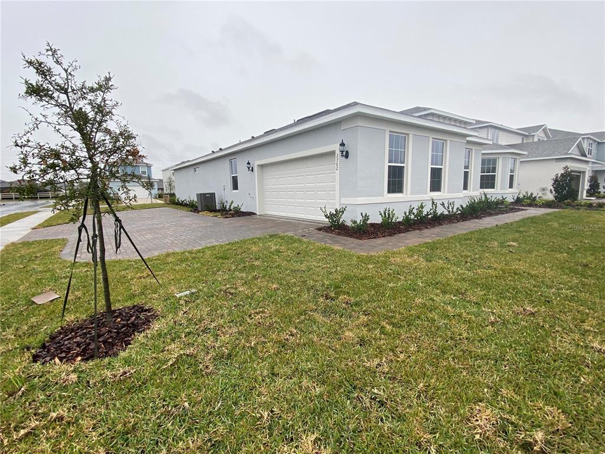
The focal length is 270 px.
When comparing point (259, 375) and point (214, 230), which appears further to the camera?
point (214, 230)

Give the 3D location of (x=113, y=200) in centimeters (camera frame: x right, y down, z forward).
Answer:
(-189, -27, 266)

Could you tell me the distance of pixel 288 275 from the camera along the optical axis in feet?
14.2

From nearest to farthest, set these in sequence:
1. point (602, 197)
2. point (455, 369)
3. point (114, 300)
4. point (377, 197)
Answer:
point (455, 369)
point (114, 300)
point (377, 197)
point (602, 197)

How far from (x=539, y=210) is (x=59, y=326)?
17.8 m

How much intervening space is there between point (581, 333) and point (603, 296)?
51.9 inches

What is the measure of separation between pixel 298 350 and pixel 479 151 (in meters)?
15.9

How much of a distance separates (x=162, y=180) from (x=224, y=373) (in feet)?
190

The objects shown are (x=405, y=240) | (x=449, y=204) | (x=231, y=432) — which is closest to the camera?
(x=231, y=432)

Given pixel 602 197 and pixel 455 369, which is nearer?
pixel 455 369

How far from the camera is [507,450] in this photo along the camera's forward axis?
151 centimetres

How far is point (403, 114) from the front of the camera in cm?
852

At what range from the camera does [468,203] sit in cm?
1146

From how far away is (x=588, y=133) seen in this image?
3116 centimetres

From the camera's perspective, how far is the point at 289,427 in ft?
5.53

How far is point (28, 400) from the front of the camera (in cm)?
192

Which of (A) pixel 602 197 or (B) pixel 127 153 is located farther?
(A) pixel 602 197

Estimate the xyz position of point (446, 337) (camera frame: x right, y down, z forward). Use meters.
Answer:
(1.38, 1.06, 2.56)

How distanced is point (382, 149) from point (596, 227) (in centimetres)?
675

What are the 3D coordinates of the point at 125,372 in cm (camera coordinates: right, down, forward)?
(-145, 119, 218)

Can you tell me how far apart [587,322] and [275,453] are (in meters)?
3.33

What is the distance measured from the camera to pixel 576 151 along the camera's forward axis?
2088 cm

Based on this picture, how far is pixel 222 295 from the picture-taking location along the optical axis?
3623mm
